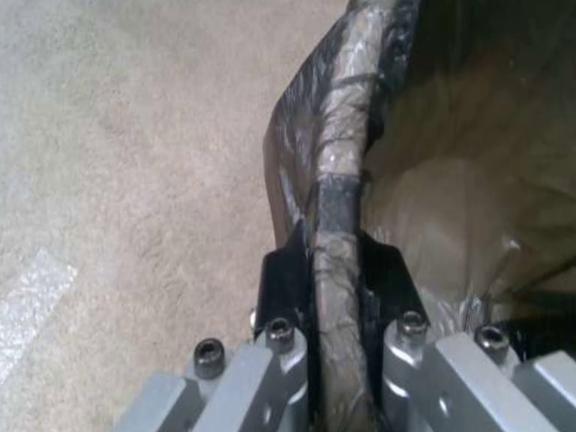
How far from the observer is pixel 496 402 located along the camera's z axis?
0.069 metres

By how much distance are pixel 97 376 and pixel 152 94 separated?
0.799 ft

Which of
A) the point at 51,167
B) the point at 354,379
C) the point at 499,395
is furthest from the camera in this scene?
the point at 51,167

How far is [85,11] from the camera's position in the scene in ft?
1.589

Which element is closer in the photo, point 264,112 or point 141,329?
point 141,329

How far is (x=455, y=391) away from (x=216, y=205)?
31.9cm

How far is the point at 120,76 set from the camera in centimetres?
44.5

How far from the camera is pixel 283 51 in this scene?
488mm

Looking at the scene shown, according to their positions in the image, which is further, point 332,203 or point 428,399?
point 332,203

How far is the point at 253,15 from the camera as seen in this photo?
0.511 metres

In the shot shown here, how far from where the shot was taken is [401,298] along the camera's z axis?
10.7 centimetres

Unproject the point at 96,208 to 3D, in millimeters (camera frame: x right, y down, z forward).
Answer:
(-189, -5, 363)

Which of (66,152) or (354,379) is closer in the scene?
(354,379)

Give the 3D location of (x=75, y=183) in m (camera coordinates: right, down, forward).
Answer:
(-0.216, -0.024, 0.375)

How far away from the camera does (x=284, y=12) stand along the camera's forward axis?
517 mm

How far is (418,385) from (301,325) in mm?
32

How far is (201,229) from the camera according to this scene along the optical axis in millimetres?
362

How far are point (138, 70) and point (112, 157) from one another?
10.8 cm

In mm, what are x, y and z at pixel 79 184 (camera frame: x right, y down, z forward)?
(-211, -24, 374)

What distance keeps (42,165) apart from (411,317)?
41.0 centimetres

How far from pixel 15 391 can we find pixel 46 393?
0.026 m

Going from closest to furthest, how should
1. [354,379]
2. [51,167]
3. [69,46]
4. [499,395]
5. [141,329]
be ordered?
[499,395]
[354,379]
[141,329]
[51,167]
[69,46]

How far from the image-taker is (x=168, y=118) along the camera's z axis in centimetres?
41.9
